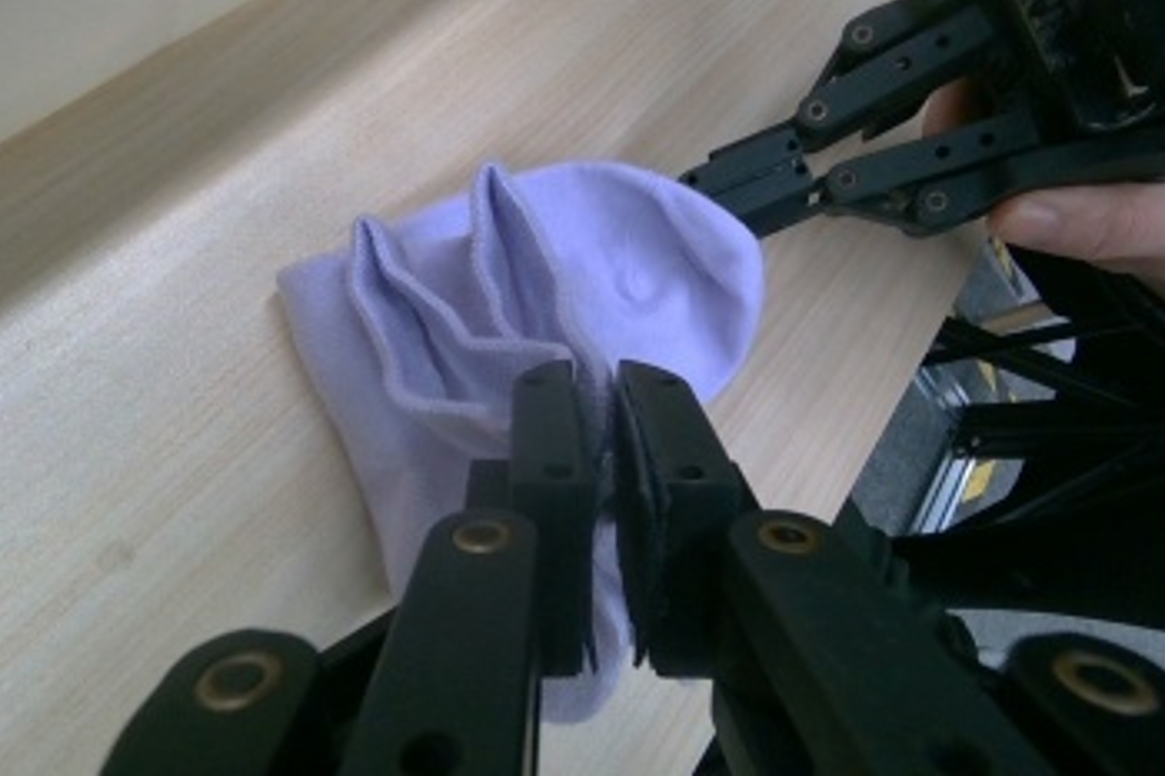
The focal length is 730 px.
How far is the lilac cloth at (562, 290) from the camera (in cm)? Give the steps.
Physical size ≈ 10.1 cm
Endpoints: (340, 432), (705, 200)
Apparent size = √((705 - 340)² + (432 - 200)²) = 432 px
Depth = focal length × physical size / apparent size = 730 × 10.1 / 432 = 17.1 cm
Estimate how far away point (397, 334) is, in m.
0.144
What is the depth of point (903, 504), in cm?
125.3
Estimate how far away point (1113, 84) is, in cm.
16.3
